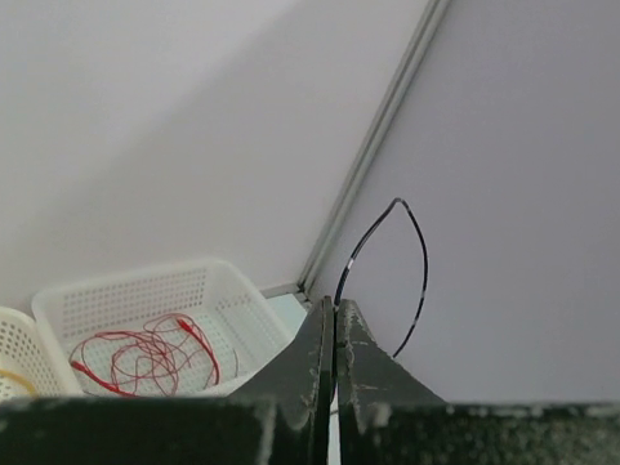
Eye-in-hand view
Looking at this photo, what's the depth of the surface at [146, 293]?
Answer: 87.7 cm
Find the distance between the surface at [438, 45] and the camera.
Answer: 87.0 cm
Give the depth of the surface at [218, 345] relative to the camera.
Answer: 91.5 cm
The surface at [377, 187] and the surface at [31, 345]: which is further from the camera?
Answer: the surface at [377, 187]
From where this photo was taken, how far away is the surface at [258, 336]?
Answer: 89.7 cm
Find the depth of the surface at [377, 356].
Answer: 9.9 cm
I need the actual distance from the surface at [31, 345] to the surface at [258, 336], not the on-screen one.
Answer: 34.8 cm
